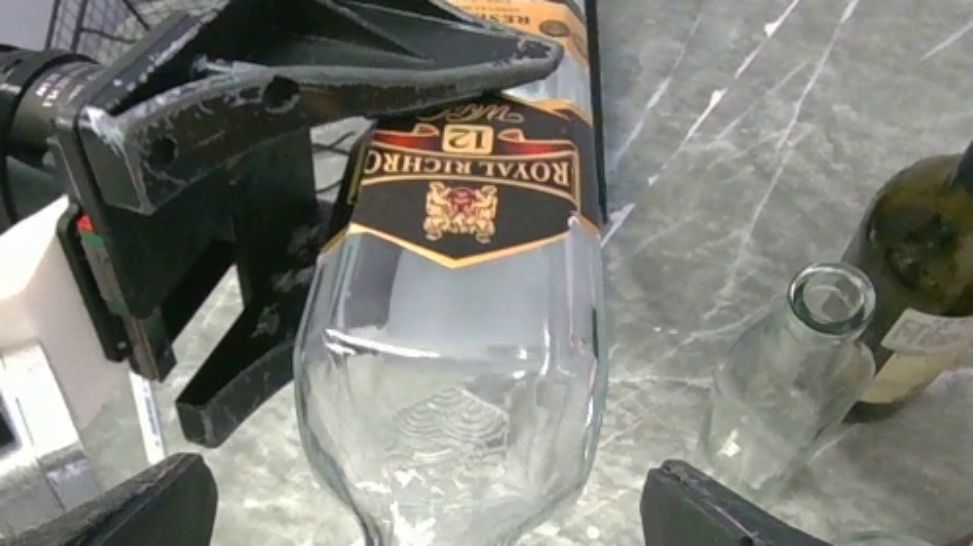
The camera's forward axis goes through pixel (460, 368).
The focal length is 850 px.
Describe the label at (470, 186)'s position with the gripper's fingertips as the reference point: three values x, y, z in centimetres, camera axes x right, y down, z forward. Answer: 0.8, -6.2, 5.1
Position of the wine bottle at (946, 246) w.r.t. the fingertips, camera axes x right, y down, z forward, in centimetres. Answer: 21.0, -7.0, 20.4
